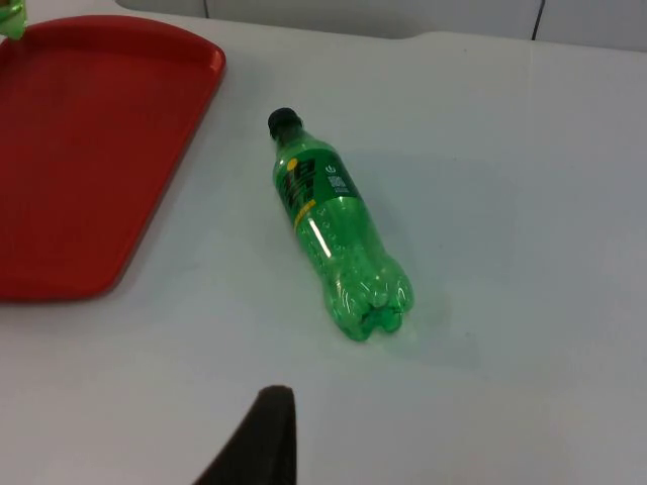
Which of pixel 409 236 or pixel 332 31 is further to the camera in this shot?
pixel 332 31

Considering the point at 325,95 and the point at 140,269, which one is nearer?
the point at 140,269

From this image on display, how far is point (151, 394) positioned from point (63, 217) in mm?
197

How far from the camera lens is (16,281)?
488 millimetres

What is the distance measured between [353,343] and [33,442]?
224 mm

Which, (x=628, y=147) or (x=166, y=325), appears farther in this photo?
(x=628, y=147)

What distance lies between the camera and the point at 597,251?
20.07 inches

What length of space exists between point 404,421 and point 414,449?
20 millimetres

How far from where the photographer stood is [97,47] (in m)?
0.701

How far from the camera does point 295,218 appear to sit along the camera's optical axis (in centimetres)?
48.2

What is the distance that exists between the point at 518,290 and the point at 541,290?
1.8cm

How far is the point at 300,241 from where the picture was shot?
48.4 centimetres

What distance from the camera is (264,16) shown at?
30.05 inches

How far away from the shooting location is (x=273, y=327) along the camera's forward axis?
0.463 m

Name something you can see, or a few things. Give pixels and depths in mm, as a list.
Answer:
- tray (82,152): 591 mm

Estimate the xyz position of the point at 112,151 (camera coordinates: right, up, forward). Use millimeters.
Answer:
(-200, 104, 592)

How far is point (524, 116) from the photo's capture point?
0.626 m

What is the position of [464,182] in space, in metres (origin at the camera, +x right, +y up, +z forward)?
(0.130, 0.071, 0.564)
